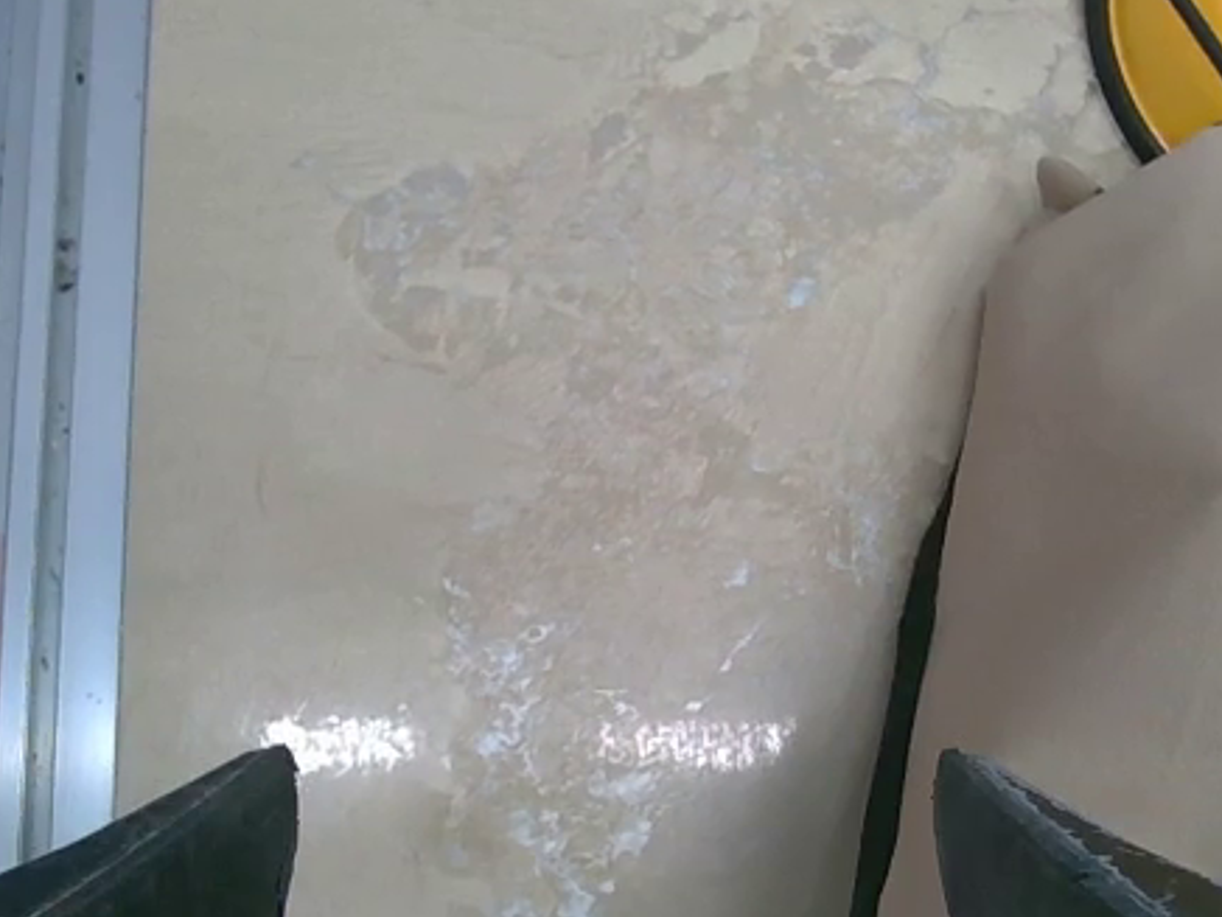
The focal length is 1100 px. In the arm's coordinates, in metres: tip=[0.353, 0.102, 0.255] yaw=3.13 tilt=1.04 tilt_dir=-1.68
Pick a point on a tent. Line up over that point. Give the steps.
Tent: pixel (1186, 609)
Where the gripper would land: (519, 791)
Error right in the picture: about 0.171 m
Error up in the picture: about 0.048 m
Picture right, in the arm's axes = (cos(yaw), sin(yaw)) = (cos(3.13), sin(3.13)) = (-1.000, 0.012)
Picture up, in the arm's axes = (-sin(yaw), cos(yaw)) = (-0.012, -1.000)
Move = error right * picture right + error up * picture up = 0.171 * (-1.000, 0.012) + 0.048 * (-0.012, -1.000) = (-0.172, -0.046) m
New position = tip + move = (0.353, 0.102) + (-0.172, -0.046) = (0.181, 0.056) m
Length of the move = sqrt((-0.172)^2 + (-0.046)^2) = 0.178 m
Lined up already (within 0.02 m)? 0.178 >= 0.02, so no
